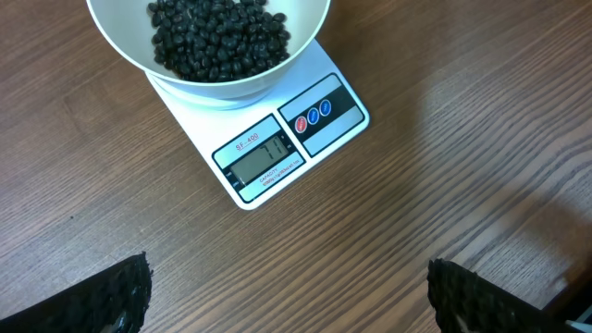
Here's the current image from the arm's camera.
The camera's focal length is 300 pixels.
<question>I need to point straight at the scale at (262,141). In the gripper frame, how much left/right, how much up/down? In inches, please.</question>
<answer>1.2 in to the left / 1.1 in down</answer>
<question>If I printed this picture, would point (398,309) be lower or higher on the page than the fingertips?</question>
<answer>lower</answer>
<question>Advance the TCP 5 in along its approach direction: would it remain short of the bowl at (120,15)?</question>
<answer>yes</answer>
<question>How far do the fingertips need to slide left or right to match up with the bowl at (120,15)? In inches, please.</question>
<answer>5.1 in to the left</answer>
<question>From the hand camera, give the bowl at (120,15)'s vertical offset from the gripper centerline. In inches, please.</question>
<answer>3.0 in up</answer>
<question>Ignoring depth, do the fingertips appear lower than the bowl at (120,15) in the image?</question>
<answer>yes</answer>
